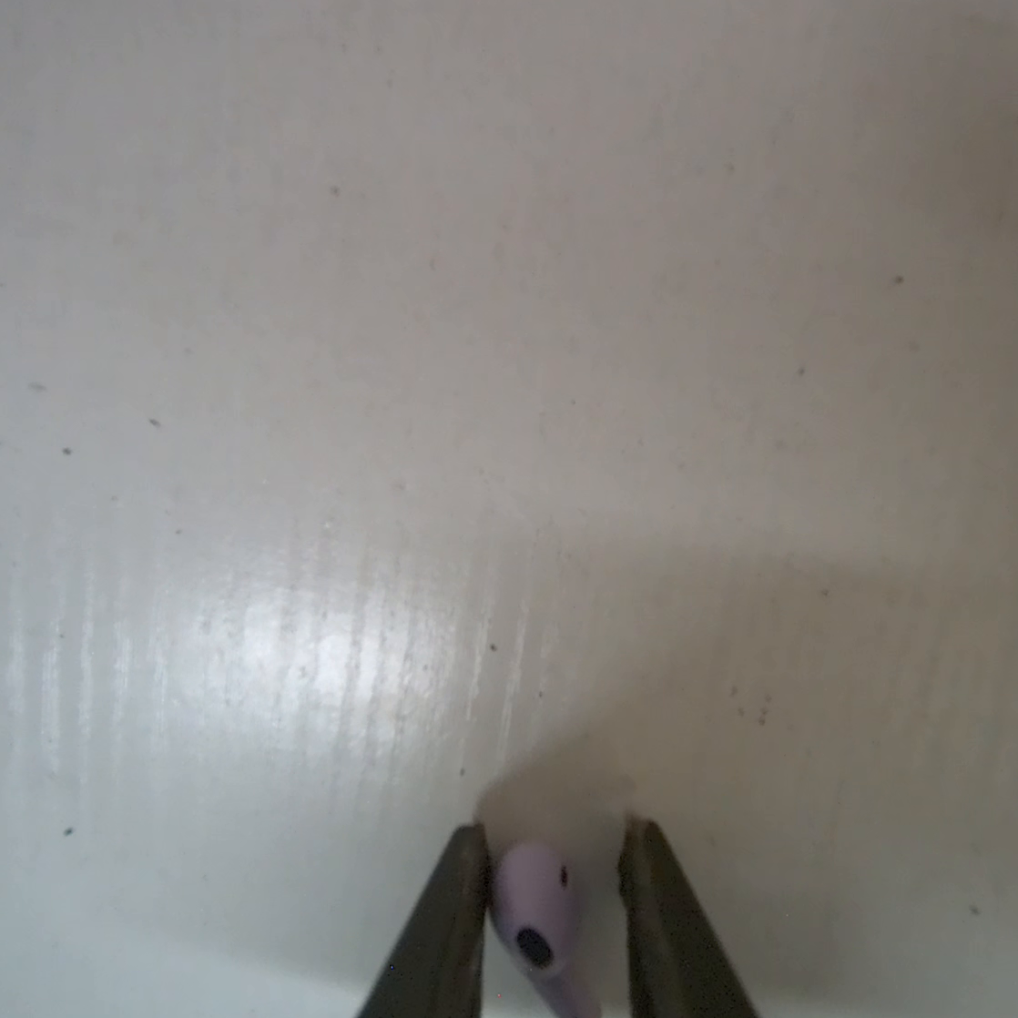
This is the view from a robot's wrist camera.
**Question:** Determine the physical width of the loose lavender earbud at pixel (538, 924). Measure in centimeters.
**Answer:** 1.0 cm.

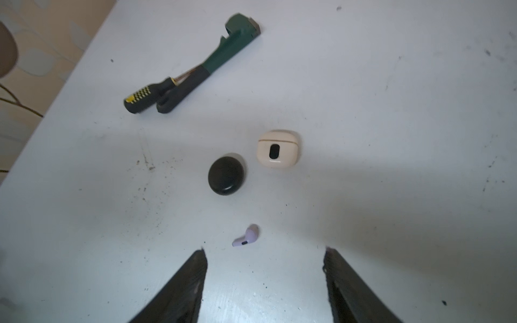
**Question:** Determine the physical width of the black case at pixel (226, 174). Measure in centimeters.
**Answer:** 4.9 cm.

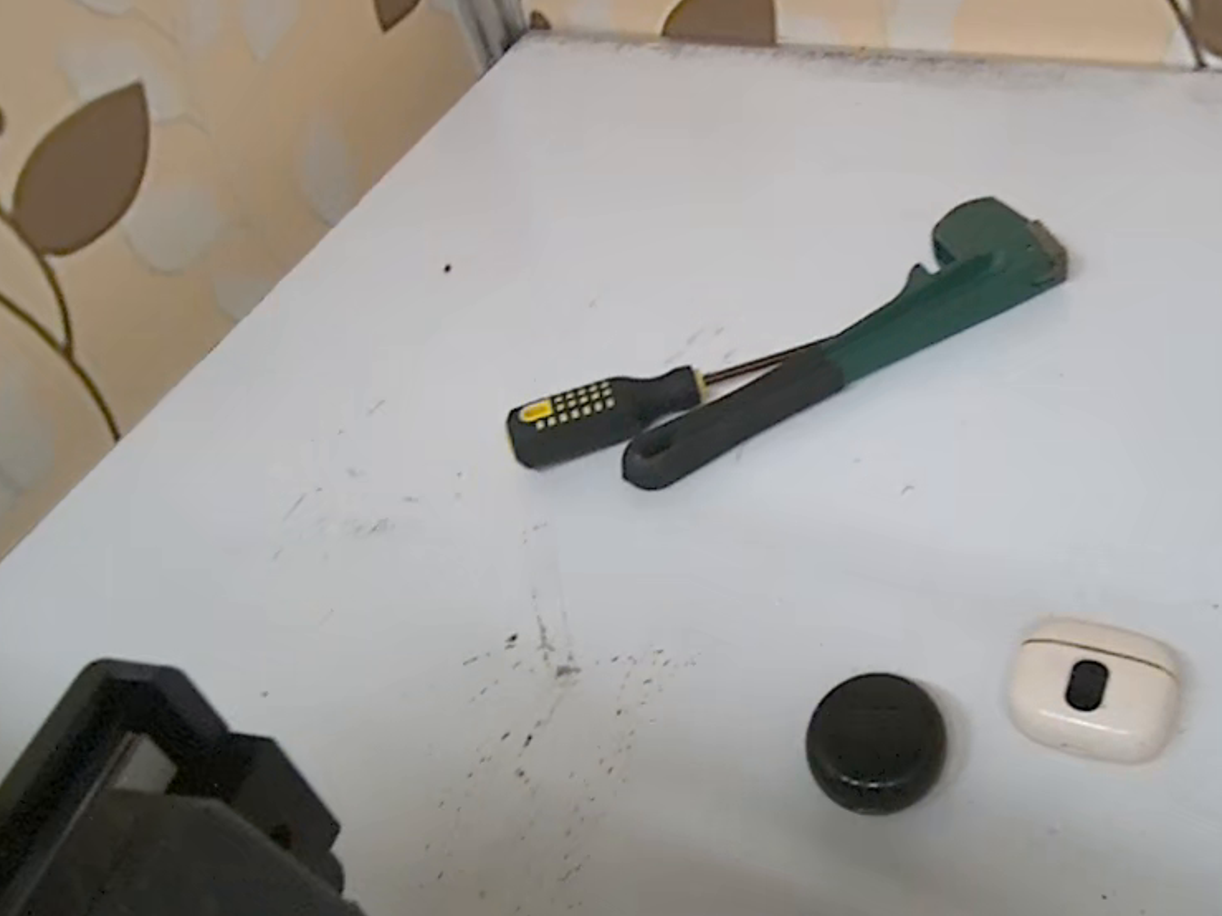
**Question:** Determine the physical width of the round black case at pixel (878, 743). Measure in centimeters.
**Answer:** 4.8 cm.

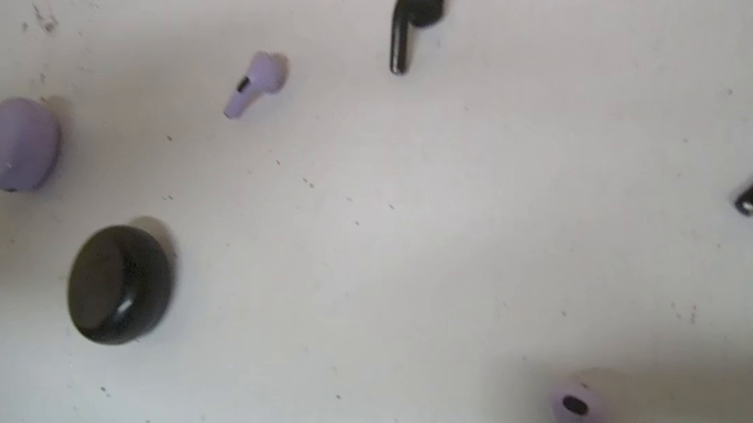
**Question:** Determine the physical width of the closed black case at pixel (120, 284). Measure in centimeters.
**Answer:** 4.7 cm.

